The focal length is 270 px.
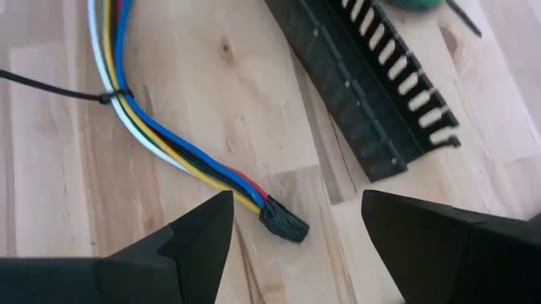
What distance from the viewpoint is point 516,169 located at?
0.209 meters

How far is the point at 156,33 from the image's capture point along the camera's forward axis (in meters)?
0.227

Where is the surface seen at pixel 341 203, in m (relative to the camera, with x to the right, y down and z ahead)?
(0.051, 0.037, 0.200)

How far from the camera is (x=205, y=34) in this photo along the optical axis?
228mm

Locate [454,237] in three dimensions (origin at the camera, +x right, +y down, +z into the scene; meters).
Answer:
(0.043, 0.020, 0.065)

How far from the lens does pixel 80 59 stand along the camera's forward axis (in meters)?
0.220

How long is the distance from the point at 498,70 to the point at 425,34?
0.218 ft

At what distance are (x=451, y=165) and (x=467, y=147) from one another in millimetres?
20

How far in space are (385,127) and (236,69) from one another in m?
0.126

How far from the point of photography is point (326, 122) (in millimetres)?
214

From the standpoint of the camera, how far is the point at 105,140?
0.207m

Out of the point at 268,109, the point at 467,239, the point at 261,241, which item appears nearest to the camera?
the point at 467,239

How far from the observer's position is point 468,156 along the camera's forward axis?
0.210m

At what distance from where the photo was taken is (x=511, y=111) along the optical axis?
0.718 ft

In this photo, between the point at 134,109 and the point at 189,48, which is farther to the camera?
the point at 189,48

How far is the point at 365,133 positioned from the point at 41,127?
240 millimetres

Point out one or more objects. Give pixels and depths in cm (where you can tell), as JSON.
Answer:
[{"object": "black connector", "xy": [283, 223], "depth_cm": 18.5}, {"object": "black zip tie", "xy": [114, 95]}]

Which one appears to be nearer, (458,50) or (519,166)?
(519,166)
